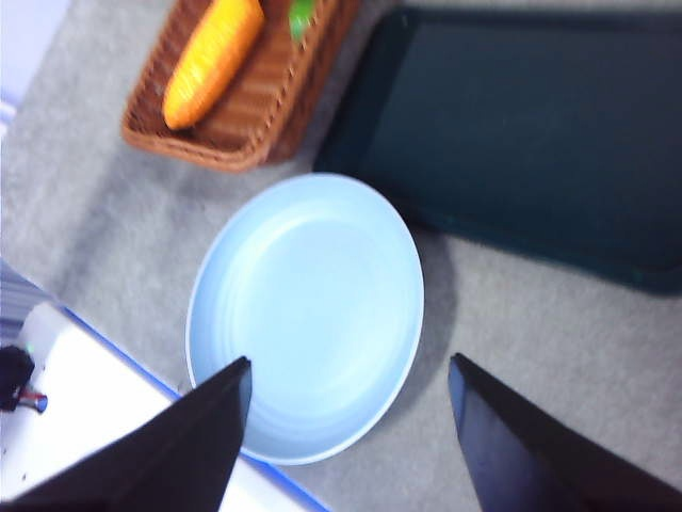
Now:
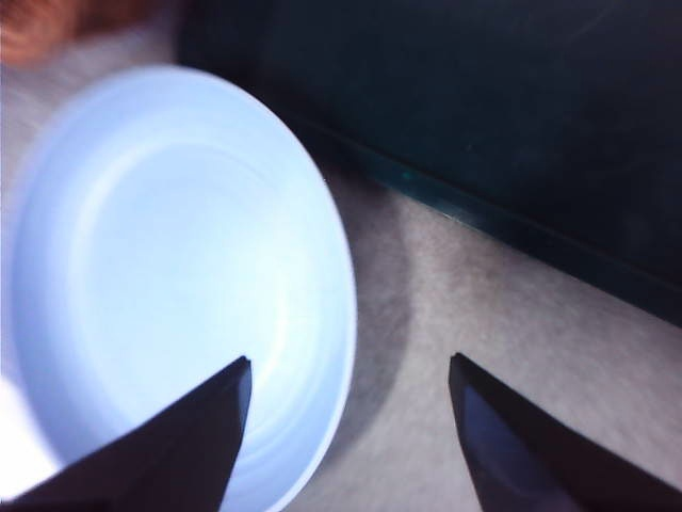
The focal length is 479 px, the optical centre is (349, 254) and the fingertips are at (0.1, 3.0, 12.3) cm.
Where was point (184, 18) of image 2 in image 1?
[318, 153]
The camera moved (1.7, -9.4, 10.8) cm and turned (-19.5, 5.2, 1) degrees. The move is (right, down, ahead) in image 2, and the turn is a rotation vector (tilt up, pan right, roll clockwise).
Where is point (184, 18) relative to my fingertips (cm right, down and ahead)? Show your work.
Same point in image 1: (318, 153)
Lens distortion: small
With the camera's turn undone = (318, 153) rotated by (19.5, -5.2, -1) degrees = (262, -40)
Disparity in x = 262 - 184 = 78 px
Pixels from centre = 262 - 349 = -87 px
Depth = (focal length * move right - pixels from centre * move ahead) / disparity = (479 * 1.7 - (-87) * 10.8) / 78 = (814.3 - (-939.6)) / 78 = 1753.9 / 78 = 22.5 cm
Right of the camera ~ -7.6 cm
Down from the camera ~ -10.9 cm
From the fingertips = (right, down, depth) - fingertips = (-7.6, -10.9, 22.5) - (0.1, 3.0, 12.3) = (-7.7, -13.9, 10.2) cm
Would closing now pinch that exact spot? no
